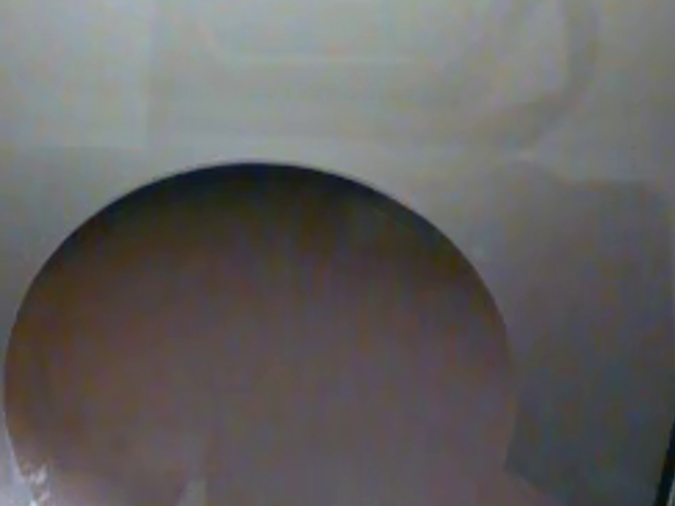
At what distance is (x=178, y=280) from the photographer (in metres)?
0.080

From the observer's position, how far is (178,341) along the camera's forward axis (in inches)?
3.24

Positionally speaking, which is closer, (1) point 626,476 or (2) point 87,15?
(2) point 87,15

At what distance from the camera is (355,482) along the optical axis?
89 millimetres

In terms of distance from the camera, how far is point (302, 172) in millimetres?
78

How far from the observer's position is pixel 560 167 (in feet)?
0.266

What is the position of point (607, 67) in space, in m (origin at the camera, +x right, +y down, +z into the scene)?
(0.022, -0.016, 0.078)

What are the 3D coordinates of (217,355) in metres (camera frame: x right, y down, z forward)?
(-0.011, 0.010, 0.083)

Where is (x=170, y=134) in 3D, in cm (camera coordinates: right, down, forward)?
(-1.4, -1.0, 7.6)

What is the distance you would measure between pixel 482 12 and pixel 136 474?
0.053 m

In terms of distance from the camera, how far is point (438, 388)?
0.087 meters

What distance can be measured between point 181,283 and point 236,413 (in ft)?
0.046

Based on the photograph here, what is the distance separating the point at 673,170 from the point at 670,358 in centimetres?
1.9

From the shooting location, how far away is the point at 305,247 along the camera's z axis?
0.081 metres

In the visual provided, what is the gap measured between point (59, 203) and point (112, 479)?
0.028 metres

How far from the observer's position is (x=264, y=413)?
0.085m

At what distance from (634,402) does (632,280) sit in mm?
13

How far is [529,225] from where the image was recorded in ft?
0.271

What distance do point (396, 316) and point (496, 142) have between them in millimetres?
18
